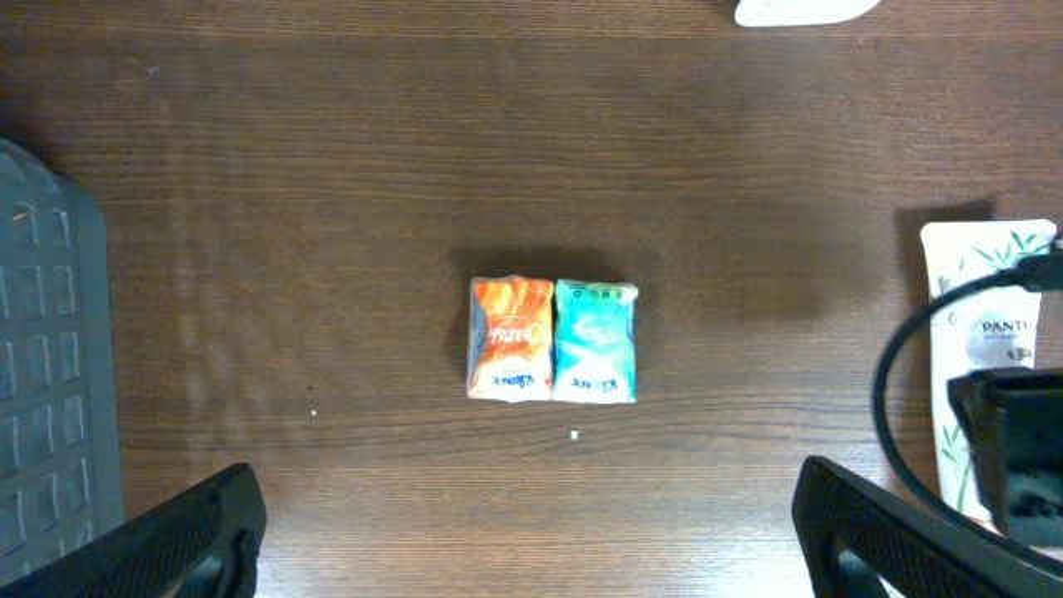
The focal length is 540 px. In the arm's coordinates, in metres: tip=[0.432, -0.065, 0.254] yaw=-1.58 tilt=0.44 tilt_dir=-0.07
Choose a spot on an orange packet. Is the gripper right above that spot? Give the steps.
Orange packet: at (510, 314)
Going straight down, the gripper lands at: (520, 348)
Offset right in the image: about -0.005 m
Offset up in the image: about 0.021 m
Image right, in the arm's axes = (cos(yaw), sin(yaw)) = (cos(-1.58), sin(-1.58)) = (-0.009, -1.000)
Image up, in the arm's axes = (-sin(yaw), cos(yaw)) = (1.000, -0.009)
Move = offset right * image right + offset up * image up = -0.005 * (-0.009, -1.000) + 0.021 * (1.000, -0.009) = (0.021, 0.005) m
Target = tip + move = (0.432, -0.065) + (0.021, 0.005) = (0.453, -0.060) m
Distance to move = sqrt(0.021^2 + 0.005^2) = 0.022 m
Lined up (within 0.02 m)? 0.022 >= 0.02, so no
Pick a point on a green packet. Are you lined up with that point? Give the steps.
Green packet: at (595, 304)
Going straight down, the gripper lands at: (520, 348)
Offset right in the image: about 0.045 m
Offset up in the image: about 0.027 m
Image right, in the arm's axes = (cos(yaw), sin(yaw)) = (cos(-1.58), sin(-1.58)) = (-0.009, -1.000)
Image up, in the arm's axes = (-sin(yaw), cos(yaw)) = (1.000, -0.009)
Move = offset right * image right + offset up * image up = 0.045 * (-0.009, -1.000) + 0.027 * (1.000, -0.009) = (0.027, -0.045) m
Target = tip + move = (0.432, -0.065) + (0.027, -0.045) = (0.459, -0.110) m
Distance to move = sqrt(0.027^2 + (-0.045)^2) = 0.052 m
Lined up (within 0.02 m)? 0.052 >= 0.02, so no
